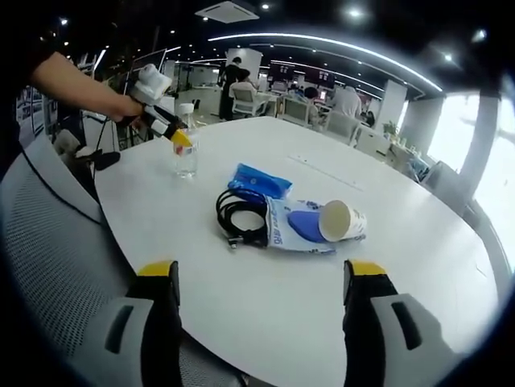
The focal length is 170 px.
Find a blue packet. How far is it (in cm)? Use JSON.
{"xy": [249, 177], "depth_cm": 39.2}
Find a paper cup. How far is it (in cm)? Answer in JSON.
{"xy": [340, 222], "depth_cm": 25.8}
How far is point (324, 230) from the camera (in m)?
0.283
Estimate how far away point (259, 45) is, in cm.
430.0
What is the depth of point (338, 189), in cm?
47.7
